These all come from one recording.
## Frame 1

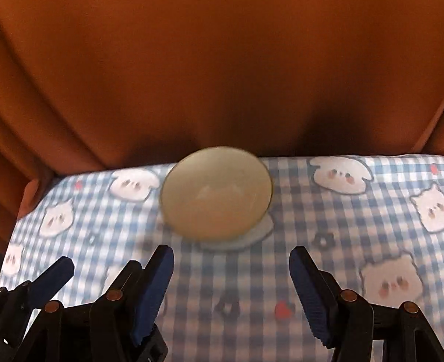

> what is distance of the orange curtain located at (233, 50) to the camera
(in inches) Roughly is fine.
Around 8 inches.
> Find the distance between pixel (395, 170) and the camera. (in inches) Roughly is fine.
It's about 11 inches away.
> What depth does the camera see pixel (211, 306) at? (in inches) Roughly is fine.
It's 9 inches away.
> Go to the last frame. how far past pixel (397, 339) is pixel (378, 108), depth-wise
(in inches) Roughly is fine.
8 inches, approximately.
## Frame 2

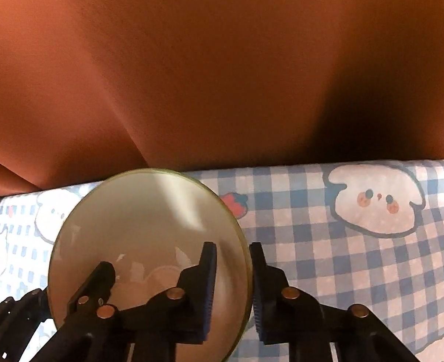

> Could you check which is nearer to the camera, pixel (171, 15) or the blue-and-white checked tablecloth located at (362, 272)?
Pixel (171, 15), by the look of it.
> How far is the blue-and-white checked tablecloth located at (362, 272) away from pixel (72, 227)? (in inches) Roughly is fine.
8 inches or so.
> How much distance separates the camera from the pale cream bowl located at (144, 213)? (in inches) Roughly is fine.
I'd say 6 inches.
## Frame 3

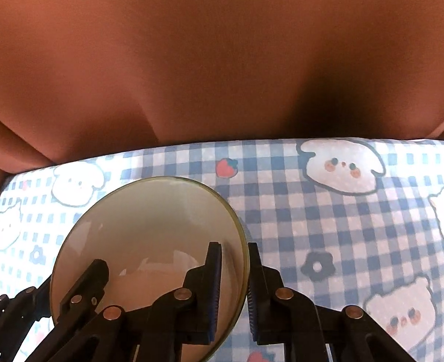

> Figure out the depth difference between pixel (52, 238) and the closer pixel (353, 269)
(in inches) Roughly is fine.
Just about 2 inches.
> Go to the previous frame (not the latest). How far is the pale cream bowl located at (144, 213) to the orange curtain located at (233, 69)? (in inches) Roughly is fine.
Straight line: 4 inches.
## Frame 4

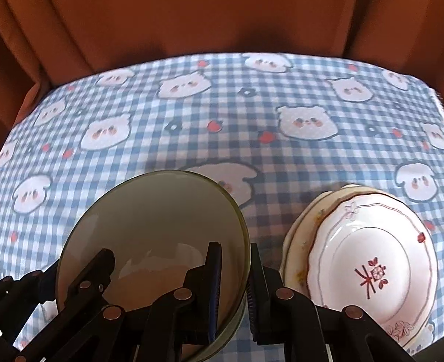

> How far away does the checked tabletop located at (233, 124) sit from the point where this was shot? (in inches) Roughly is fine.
It's about 13 inches away.
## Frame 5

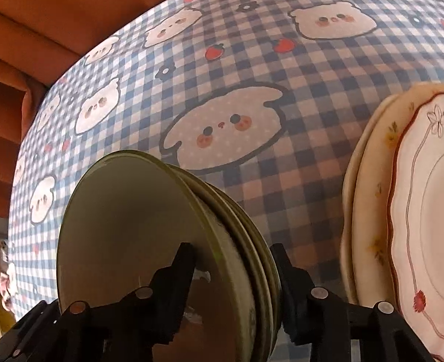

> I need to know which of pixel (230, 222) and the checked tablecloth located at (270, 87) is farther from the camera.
The checked tablecloth located at (270, 87) lies farther out.
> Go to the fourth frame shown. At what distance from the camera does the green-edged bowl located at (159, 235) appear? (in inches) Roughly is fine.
Depth: 6 inches.
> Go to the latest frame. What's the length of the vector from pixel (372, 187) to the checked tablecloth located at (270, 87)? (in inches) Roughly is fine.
Roughly 5 inches.
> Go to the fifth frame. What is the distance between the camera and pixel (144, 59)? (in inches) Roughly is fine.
It's roughly 11 inches from the lens.
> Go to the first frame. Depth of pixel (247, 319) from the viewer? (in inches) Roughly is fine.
About 8 inches from the camera.
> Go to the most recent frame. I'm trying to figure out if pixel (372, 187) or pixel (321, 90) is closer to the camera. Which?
It's pixel (372, 187).
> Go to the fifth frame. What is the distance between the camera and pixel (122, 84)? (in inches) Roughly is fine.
Somewhere near 11 inches.
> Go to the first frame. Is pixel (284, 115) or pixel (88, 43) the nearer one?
Pixel (88, 43) is nearer the lens.
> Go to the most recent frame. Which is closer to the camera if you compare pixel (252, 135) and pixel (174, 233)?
The nearer one is pixel (174, 233).
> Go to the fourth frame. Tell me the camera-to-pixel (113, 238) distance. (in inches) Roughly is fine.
6 inches.
